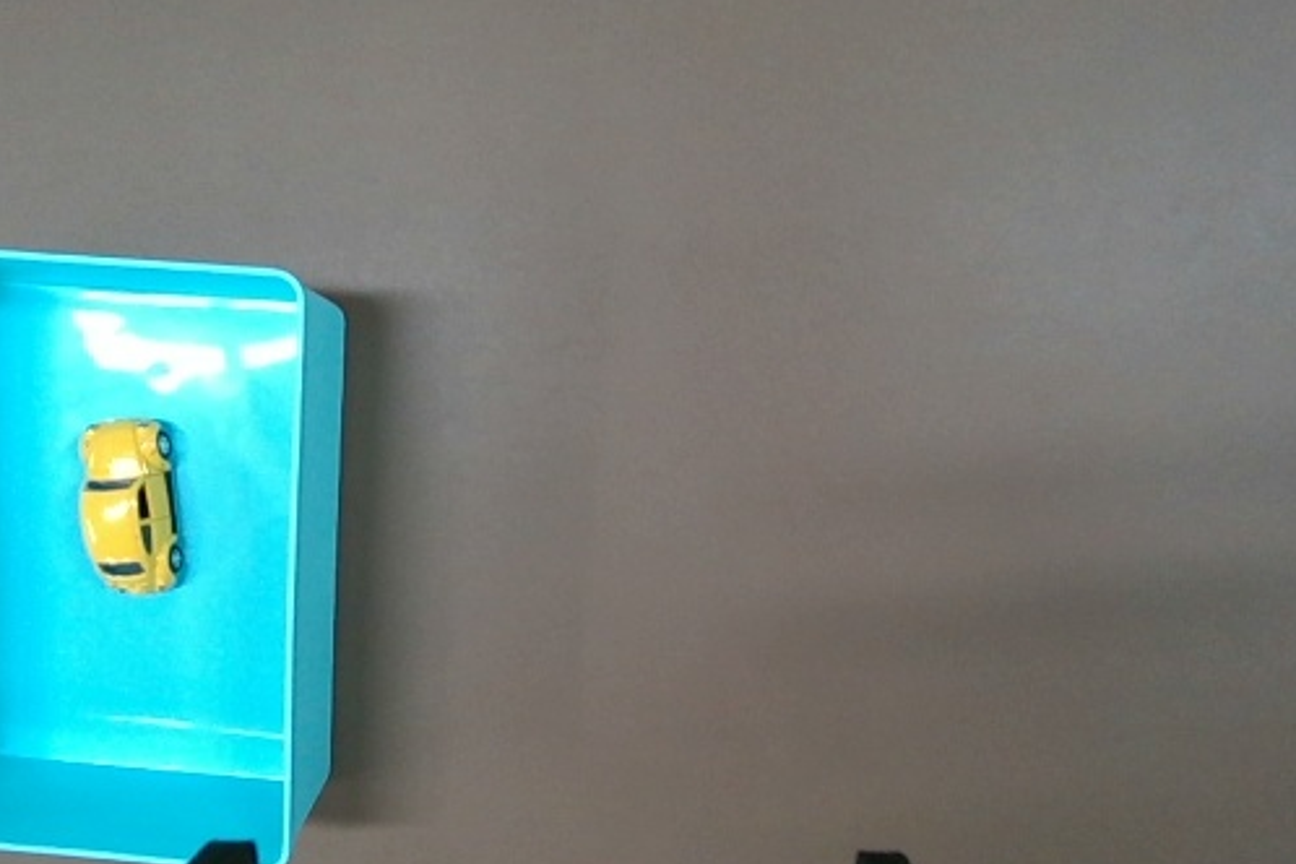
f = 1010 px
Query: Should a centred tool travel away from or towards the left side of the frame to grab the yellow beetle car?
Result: towards
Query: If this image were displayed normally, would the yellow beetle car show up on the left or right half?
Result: left
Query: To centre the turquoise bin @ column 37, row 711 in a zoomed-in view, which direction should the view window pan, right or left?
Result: left
